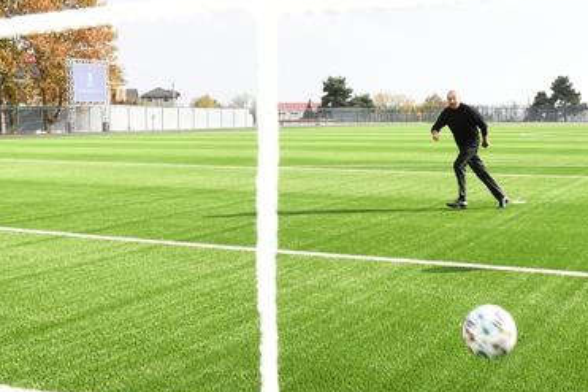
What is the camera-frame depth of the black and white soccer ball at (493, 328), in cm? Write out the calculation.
Edge pixels: (461, 331), (518, 331)
Actual span parallel to the image plane ≈ 29.7 cm
Span in the image = 518 - 461 = 57 px
Focal length ≈ 920 px
Depth = focal length · actual span / span in the image = 920 · 29.7 / 57 = 479.4 cm
